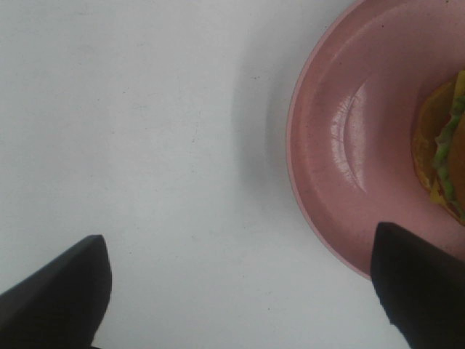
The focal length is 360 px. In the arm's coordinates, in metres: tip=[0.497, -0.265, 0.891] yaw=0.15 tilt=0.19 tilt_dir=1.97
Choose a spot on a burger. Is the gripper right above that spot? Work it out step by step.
Burger: at (445, 149)
Where the gripper would land: (238, 168)
Offset right in the image ≈ 0.117 m
Offset up in the image ≈ 0.024 m
Image right, in the arm's axes = (cos(yaw), sin(yaw)) = (cos(0.15), sin(0.15)) = (0.989, 0.149)
Image up, in the arm's axes = (-sin(yaw), cos(yaw)) = (-0.149, 0.989)
Move = offset right × image right + offset up × image up = 0.117 × (0.989, 0.149) + 0.024 × (-0.149, 0.989) = (0.112, 0.041) m
New position = tip + move = (0.497, -0.265) + (0.112, 0.041) = (0.609, -0.224) m
Length of the move = √(0.112² + 0.041²) = 0.119 m
Lined up (within 0.02 m)? 0.119 ≥ 0.02, so no
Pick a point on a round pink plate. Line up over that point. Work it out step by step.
Round pink plate: at (341, 131)
Where the gripper would land: (238, 168)
Offset right in the image ≈ 0.072 m
Offset up in the image ≈ 0.030 m
Image right, in the arm's axes = (cos(yaw), sin(yaw)) = (cos(0.15), sin(0.15)) = (0.989, 0.149)
Image up, in the arm's axes = (-sin(yaw), cos(yaw)) = (-0.149, 0.989)
Move = offset right × image right + offset up × image up = 0.072 × (0.989, 0.149) + 0.030 × (-0.149, 0.989) = (0.067, 0.040) m
New position = tip + move = (0.497, -0.265) + (0.067, 0.040) = (0.564, -0.225) m
Length of the move = √(0.067² + 0.040²) = 0.078 m
Lined up before moving (within 0.02 m)? 0.078 ≥ 0.02, so no
